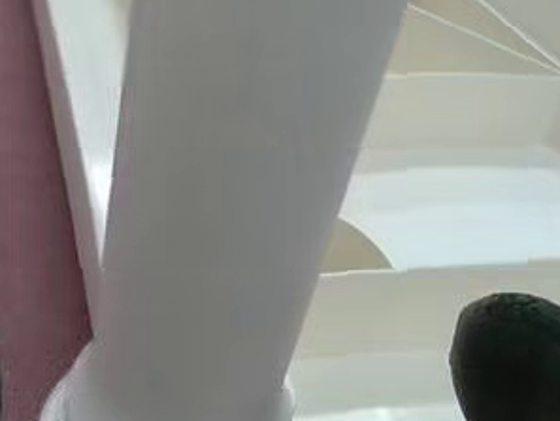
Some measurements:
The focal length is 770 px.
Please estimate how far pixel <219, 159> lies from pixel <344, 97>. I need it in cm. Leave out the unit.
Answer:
1.9
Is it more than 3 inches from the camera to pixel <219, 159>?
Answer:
yes
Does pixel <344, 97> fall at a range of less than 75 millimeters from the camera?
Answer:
no
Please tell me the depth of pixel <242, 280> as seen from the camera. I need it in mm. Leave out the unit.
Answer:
124
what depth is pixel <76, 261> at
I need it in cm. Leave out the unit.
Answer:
25.1
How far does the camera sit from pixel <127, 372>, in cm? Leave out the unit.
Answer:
13.9
